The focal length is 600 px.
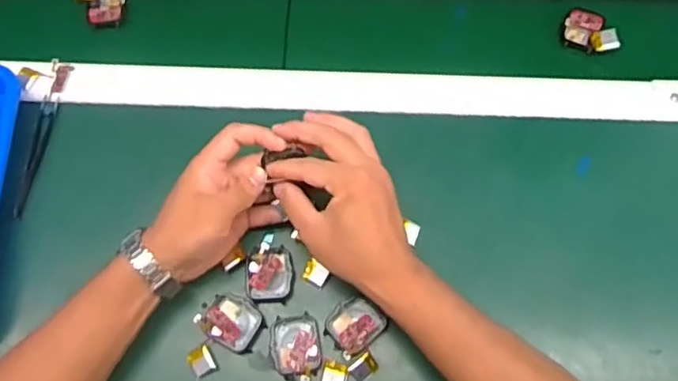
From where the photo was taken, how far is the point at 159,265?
1.471ft

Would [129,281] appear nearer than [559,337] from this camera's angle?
Yes

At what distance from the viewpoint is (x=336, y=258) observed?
428 millimetres

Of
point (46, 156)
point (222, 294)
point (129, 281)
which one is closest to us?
point (129, 281)

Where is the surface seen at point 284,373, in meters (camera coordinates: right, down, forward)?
(-0.042, 0.142, 0.466)

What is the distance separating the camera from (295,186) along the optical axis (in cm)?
45.5

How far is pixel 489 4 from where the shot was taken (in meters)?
0.58

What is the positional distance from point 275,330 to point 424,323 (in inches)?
5.05

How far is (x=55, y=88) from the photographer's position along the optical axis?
560mm

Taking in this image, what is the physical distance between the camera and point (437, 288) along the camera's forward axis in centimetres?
42.1

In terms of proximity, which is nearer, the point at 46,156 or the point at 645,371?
the point at 645,371

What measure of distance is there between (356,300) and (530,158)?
0.20 m

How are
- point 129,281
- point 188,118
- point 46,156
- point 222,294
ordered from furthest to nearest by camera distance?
point 188,118 → point 46,156 → point 222,294 → point 129,281

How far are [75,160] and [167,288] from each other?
0.643 feet

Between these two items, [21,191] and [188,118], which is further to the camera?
[188,118]

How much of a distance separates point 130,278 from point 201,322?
6.8cm

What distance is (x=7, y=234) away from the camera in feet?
1.66

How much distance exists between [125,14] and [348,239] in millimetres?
345

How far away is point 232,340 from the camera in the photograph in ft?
1.55

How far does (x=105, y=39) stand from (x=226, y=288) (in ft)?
0.92

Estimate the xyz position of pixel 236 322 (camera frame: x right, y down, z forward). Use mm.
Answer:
(-82, 106, 483)

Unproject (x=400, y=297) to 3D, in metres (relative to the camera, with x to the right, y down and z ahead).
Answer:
(0.043, 0.075, 0.422)

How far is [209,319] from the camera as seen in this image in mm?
475
